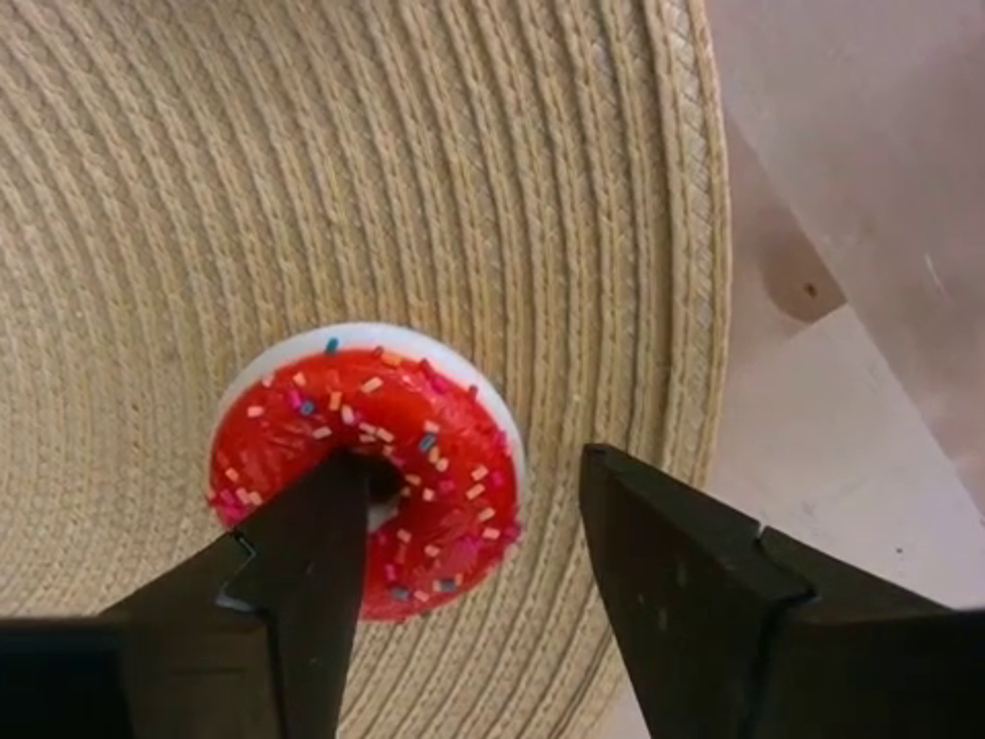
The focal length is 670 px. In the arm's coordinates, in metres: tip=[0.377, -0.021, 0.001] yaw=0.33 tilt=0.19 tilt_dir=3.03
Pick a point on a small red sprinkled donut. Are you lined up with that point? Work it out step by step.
Small red sprinkled donut: pixel (368, 473)
Going straight down, the gripper lands at: (489, 479)
Error right in the image ≈ -0.017 m
Error up in the image ≈ 0.006 m
Image right, in the arm's axes = (cos(yaw), sin(yaw)) = (cos(0.33), sin(0.33)) = (0.946, 0.324)
Image up, in the arm's axes = (-sin(yaw), cos(yaw)) = (-0.324, 0.946)
Move = error right · image right + error up · image up = -0.017 · (0.946, 0.324) + 0.006 · (-0.324, 0.946) = (-0.018, 0.000) m
Target = tip + move = (0.377, -0.021) + (-0.018, 0.000) = (0.359, -0.021) m
Distance to move = √((-0.018)² + 0.000²) = 0.018 m
Lined up (within 0.02 m)? 0.018 < 0.02, so yes
